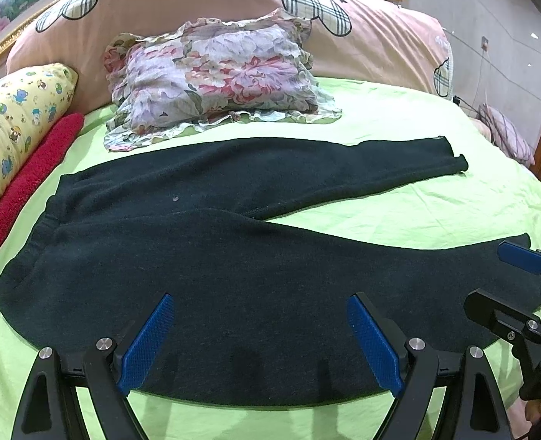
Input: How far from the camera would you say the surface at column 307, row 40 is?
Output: In this image, the depth of the surface at column 307, row 40 is roughly 48.4 centimeters.
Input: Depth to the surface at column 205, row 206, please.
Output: The surface at column 205, row 206 sits 25.8 centimeters from the camera.
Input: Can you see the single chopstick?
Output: no
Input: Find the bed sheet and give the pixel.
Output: column 399, row 216
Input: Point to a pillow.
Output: column 211, row 74
